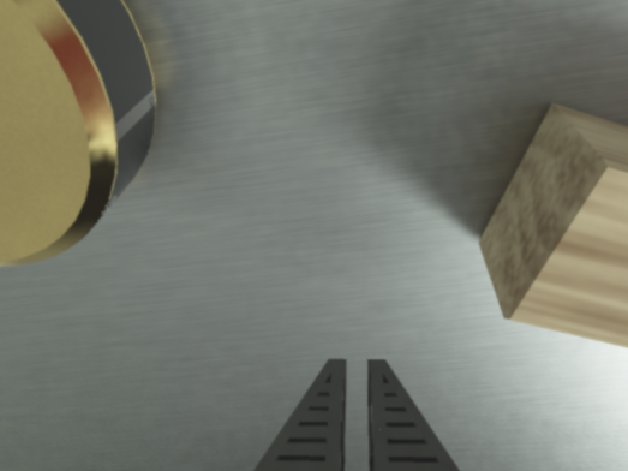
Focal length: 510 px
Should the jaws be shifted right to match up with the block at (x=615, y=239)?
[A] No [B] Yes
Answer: B
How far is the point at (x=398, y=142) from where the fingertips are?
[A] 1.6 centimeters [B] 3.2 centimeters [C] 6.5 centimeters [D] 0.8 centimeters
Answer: C
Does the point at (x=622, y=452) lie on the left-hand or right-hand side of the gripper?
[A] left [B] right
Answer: B
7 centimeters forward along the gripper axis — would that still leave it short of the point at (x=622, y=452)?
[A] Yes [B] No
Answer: B
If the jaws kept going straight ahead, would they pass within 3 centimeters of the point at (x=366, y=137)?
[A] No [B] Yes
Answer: A
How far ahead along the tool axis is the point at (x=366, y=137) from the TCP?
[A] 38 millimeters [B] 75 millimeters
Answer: A
